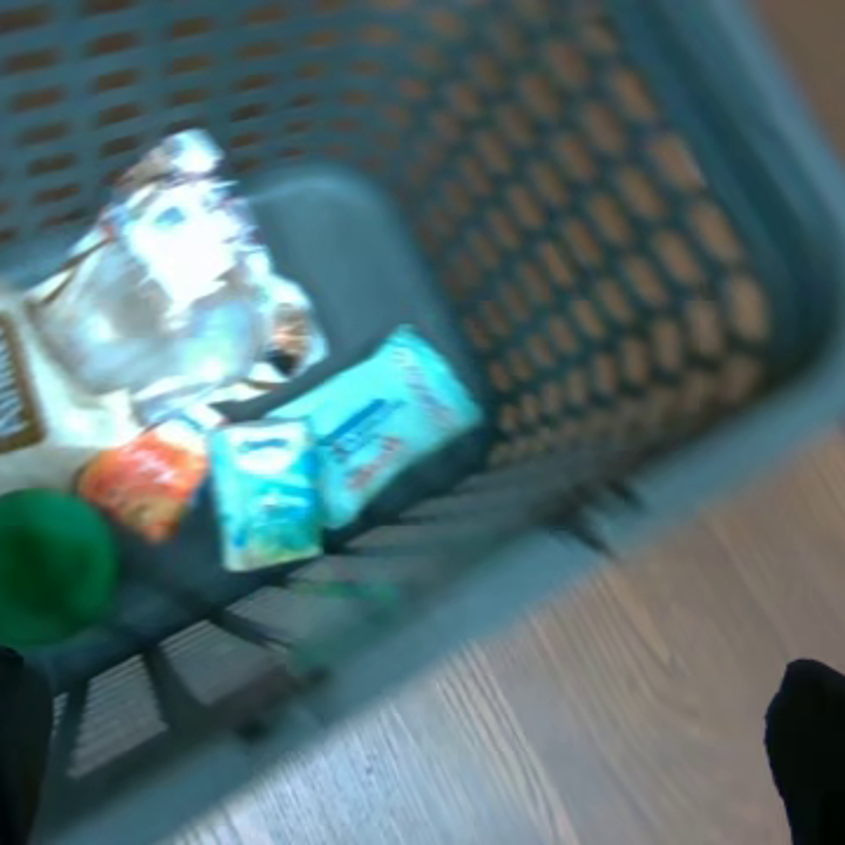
The horizontal direction the light teal packet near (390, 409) must move in the image to reach the basket near (548, 186) is right.
In this shot, the vertical image direction of the basket near (548, 186) with respect to the light teal packet is up.
